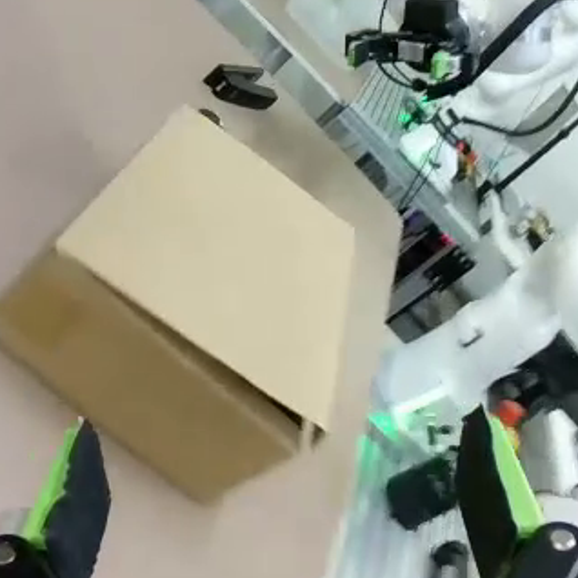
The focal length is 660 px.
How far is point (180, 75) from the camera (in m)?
0.767
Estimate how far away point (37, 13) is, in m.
0.629
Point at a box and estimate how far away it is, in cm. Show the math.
Position in the image: (204, 320)
Edges: (83, 209), (329, 414)
Size in the image = √((329 - 83)² + (414 - 209)²) = 320 px
Actual size ≈ 18.2 cm
Distance = focal length · actual size / size in the image = 660 · 18.2 / 320 = 37.5 cm
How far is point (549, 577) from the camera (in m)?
0.084
